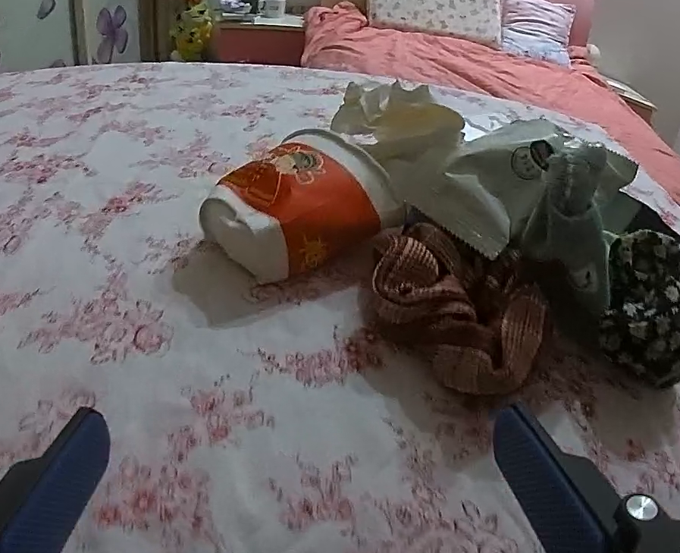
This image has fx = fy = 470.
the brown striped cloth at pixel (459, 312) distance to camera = 187 mm
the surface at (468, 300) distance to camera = 194 mm
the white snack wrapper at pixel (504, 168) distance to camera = 212 mm
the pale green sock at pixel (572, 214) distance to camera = 177 mm
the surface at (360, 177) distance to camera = 236 mm
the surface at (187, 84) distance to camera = 421 mm
